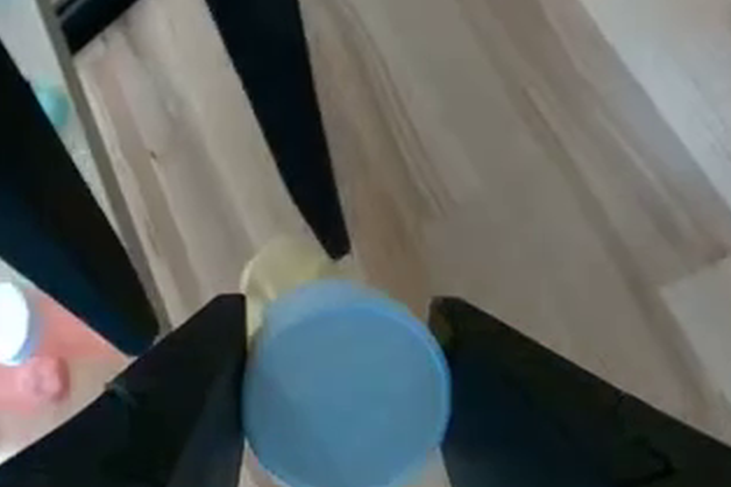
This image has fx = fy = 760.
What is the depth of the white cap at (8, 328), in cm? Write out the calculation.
True span ≈ 2.7 cm
Opposite edges: (8, 283), (8, 364)
Span in pixels = 364 - 283 = 81 px
Depth = focal length · true span / span in pixels = 760 · 2.7 / 81 = 25.3 cm
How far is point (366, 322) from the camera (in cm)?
8.7
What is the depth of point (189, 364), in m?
0.081
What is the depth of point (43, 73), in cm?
35.1
